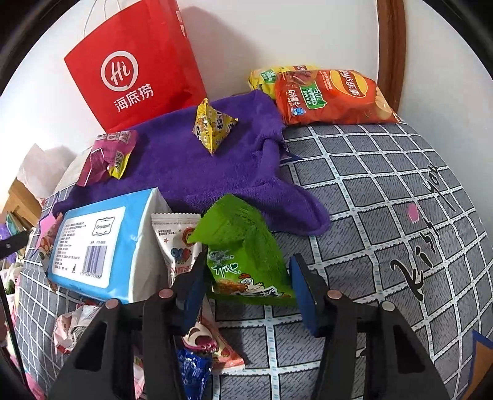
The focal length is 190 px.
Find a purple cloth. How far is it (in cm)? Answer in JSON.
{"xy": [168, 158], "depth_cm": 24.4}
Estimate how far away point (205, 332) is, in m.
0.096
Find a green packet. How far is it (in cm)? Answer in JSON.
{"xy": [245, 263], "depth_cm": 9.4}
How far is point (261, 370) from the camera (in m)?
0.095
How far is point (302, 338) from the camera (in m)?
0.104
